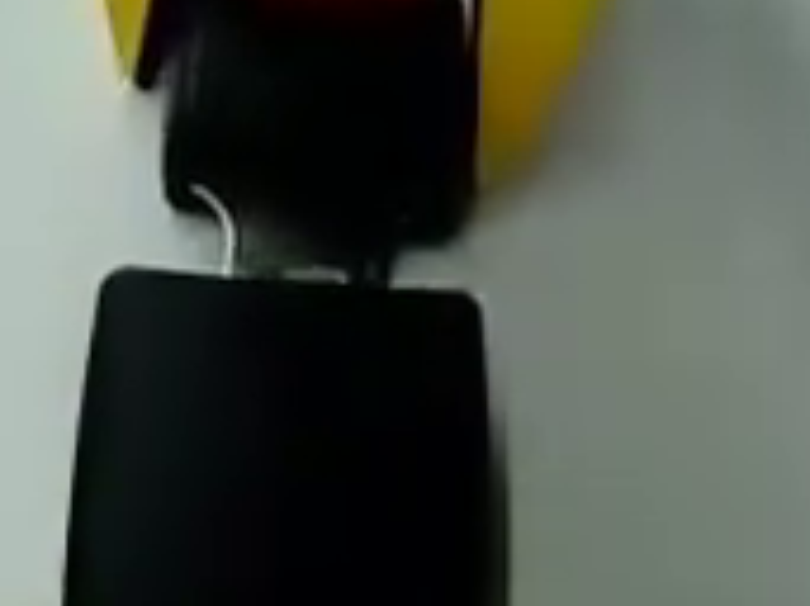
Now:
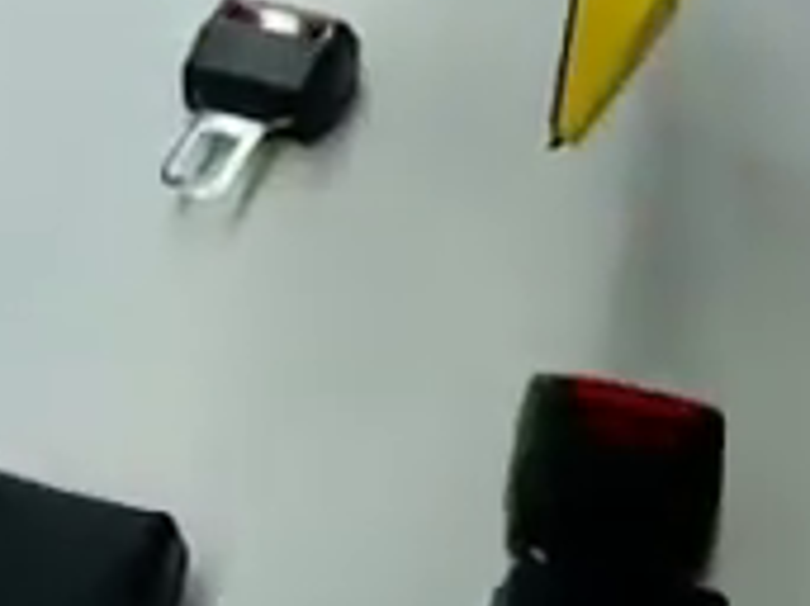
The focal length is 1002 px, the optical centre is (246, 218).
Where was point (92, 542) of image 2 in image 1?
out of view
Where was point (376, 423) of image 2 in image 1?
out of view
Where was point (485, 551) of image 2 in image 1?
hidden
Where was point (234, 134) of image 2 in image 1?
out of view
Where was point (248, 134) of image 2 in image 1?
out of view
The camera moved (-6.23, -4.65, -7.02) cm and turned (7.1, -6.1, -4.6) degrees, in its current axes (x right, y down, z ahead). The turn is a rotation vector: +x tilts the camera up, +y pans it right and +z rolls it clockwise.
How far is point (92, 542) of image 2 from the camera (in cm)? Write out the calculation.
Match in image 1: out of view, so can't triangulate
Depth by eye ≈ 20.1 cm
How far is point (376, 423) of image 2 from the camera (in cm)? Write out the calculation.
Match in image 1: out of view, so can't triangulate
Depth by eye ≈ 25.4 cm
